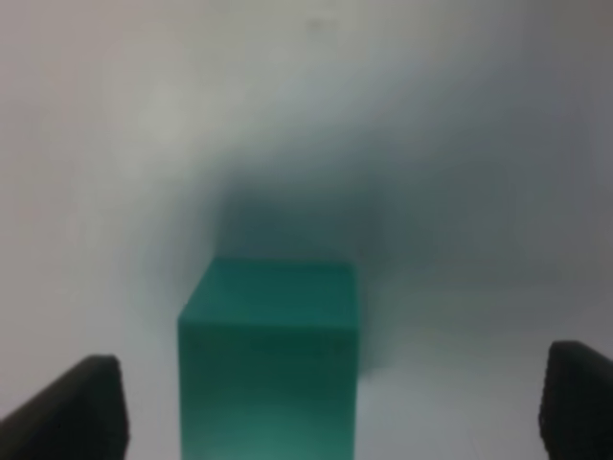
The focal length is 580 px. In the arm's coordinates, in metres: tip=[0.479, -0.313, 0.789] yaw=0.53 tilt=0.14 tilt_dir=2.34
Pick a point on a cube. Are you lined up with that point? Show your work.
Cube: at (269, 359)
Going straight down, the gripper lands at: (326, 355)
Error right in the picture ~ -0.013 m
Error up in the picture ~ 0.000 m
Picture right, in the arm's axes = (cos(yaw), sin(yaw)) = (cos(0.53), sin(0.53)) = (0.863, 0.506)
Picture up, in the arm's axes = (-sin(yaw), cos(yaw)) = (-0.506, 0.863)
Move = error right * picture right + error up * picture up = -0.013 * (0.863, 0.506) + 0.000 * (-0.506, 0.863) = (-0.011, -0.007) m
Target = tip + move = (0.479, -0.313) + (-0.011, -0.007) = (0.468, -0.320) m
Distance to move = sqrt((-0.011)**2 + (-0.007)**2) = 0.013 m
Lined up (within 0.02 m)? 0.013 < 0.02, so yes
